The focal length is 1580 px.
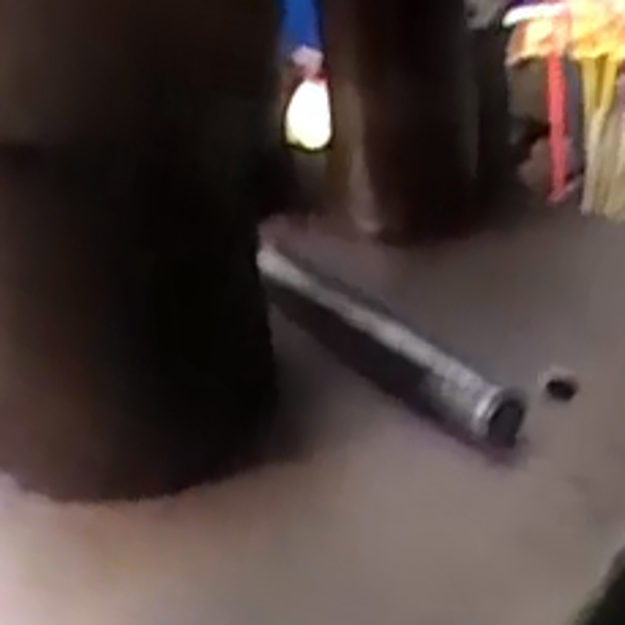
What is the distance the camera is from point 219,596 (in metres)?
0.501

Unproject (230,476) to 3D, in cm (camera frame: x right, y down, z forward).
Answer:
(-2.9, 5.8, 56.1)

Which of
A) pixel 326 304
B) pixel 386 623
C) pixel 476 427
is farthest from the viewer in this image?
pixel 326 304

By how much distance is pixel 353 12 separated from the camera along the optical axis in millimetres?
625

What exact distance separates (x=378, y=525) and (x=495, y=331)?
9.9cm

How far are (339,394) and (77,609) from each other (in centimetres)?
14.6

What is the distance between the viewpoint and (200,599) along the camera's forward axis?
500 millimetres

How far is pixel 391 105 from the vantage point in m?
0.639

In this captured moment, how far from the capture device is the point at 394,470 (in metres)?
0.553

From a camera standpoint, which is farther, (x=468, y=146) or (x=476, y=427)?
(x=468, y=146)

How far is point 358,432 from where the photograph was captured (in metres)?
0.577

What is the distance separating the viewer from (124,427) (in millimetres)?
535

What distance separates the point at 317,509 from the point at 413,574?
0.160ft

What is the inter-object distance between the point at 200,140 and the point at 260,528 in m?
0.131

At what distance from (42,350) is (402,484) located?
0.132 metres

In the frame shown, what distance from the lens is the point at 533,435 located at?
0.547 meters

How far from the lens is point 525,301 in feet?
1.979

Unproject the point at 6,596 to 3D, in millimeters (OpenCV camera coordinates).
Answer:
(-97, 90, 505)

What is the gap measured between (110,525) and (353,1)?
0.749 feet

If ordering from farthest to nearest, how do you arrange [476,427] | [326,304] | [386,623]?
[326,304]
[476,427]
[386,623]

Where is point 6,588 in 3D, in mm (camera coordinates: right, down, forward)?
(-98, 88, 507)

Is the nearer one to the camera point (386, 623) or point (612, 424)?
point (386, 623)

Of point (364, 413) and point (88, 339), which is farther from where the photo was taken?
point (364, 413)
